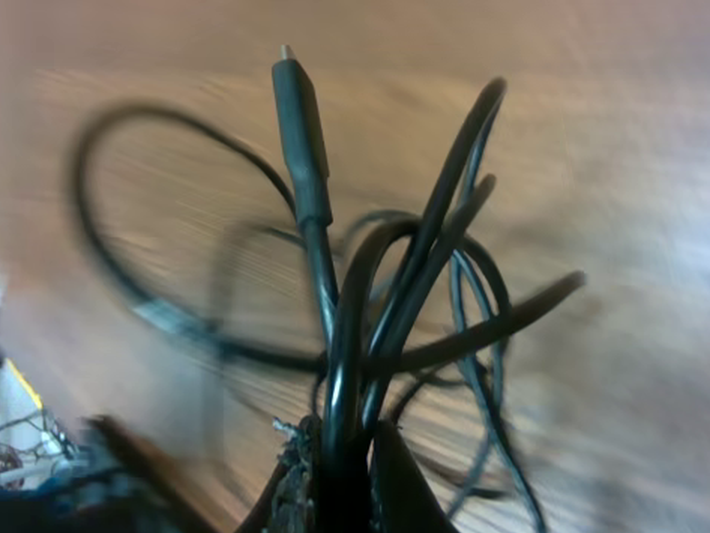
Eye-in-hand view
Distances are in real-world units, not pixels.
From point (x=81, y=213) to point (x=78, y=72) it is 7.3 inches.
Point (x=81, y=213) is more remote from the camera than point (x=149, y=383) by 4.4 inches.
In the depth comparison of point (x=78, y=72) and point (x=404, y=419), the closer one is point (x=404, y=419).
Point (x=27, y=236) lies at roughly 27.3 inches from the camera.
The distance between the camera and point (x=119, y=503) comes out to 15.6 inches.
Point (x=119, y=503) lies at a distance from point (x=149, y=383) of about 4.3 inches.
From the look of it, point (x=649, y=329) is 8.3 inches from the camera.
